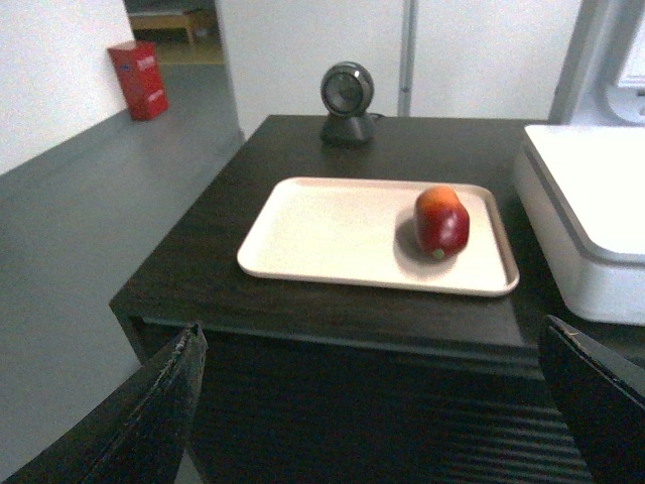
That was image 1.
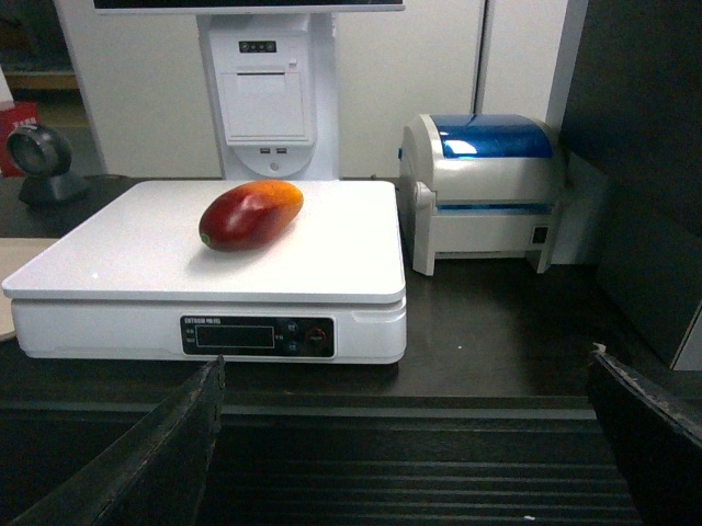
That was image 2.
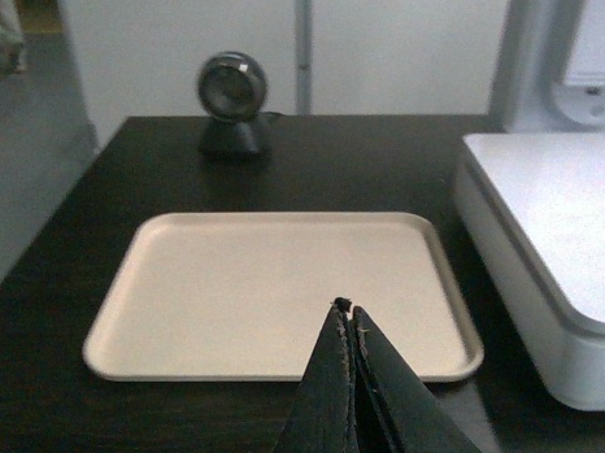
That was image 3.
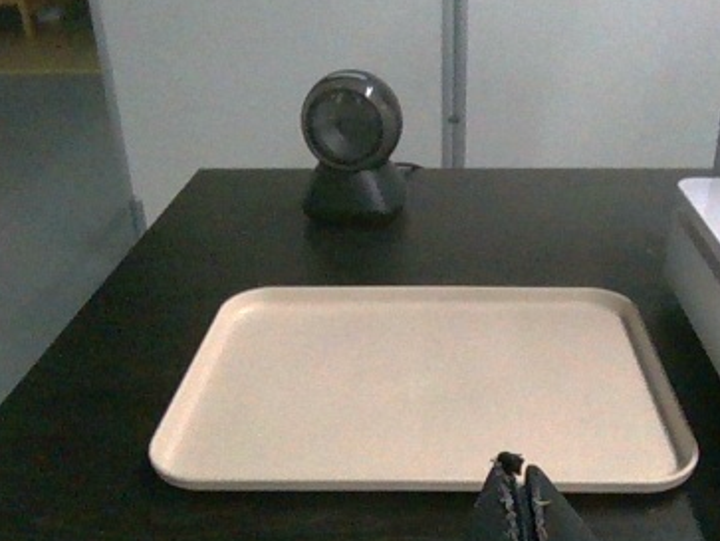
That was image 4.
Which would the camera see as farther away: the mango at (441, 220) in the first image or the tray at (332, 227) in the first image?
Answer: The tray.
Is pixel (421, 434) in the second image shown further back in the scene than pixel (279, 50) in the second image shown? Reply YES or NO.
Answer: NO.
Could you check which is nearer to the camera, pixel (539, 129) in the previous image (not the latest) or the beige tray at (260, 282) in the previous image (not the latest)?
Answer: The beige tray at (260, 282) in the previous image (not the latest).
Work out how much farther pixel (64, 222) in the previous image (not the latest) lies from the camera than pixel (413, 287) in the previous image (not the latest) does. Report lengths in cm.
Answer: Around 9.8 centimetres.
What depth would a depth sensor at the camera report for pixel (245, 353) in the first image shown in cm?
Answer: Around 42.0 centimetres.
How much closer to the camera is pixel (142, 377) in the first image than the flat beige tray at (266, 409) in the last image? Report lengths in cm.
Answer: 41.7 centimetres.
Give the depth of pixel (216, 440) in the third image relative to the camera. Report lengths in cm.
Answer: Around 34.9 centimetres.
